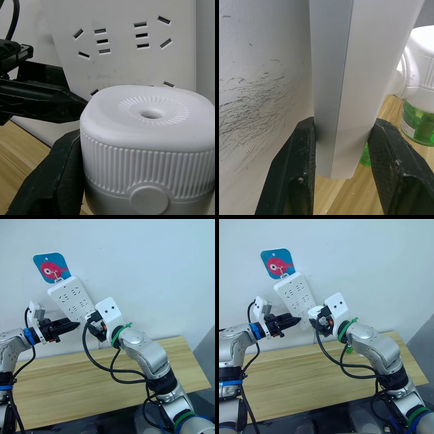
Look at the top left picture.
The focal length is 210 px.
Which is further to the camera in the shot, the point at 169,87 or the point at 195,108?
the point at 169,87

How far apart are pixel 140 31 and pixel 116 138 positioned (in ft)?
0.236

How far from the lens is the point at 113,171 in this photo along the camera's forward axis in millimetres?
68

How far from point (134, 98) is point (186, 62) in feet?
0.145

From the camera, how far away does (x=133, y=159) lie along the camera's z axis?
0.065 m

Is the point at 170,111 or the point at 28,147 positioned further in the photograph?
the point at 28,147

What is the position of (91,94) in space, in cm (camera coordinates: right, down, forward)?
(-1.0, -0.8, 14.0)

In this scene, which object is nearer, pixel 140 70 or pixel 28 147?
pixel 140 70

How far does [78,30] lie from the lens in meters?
0.119

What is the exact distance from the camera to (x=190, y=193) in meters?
0.068

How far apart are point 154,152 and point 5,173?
0.438 meters

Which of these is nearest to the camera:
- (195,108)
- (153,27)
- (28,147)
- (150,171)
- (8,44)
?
(150,171)

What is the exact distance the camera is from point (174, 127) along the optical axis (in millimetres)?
70

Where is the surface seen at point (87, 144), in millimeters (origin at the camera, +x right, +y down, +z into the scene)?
(-7, 13, 72)

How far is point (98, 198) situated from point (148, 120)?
0.033 metres

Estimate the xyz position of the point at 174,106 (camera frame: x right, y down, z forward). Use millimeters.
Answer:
(29, 0, 90)

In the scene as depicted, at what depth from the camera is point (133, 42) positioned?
11.7 cm

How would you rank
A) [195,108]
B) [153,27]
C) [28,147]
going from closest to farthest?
[195,108] < [153,27] < [28,147]

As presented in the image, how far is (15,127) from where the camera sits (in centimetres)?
52.1

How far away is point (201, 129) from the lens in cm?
6.9

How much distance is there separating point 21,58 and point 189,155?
0.160m

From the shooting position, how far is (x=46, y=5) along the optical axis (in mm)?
115
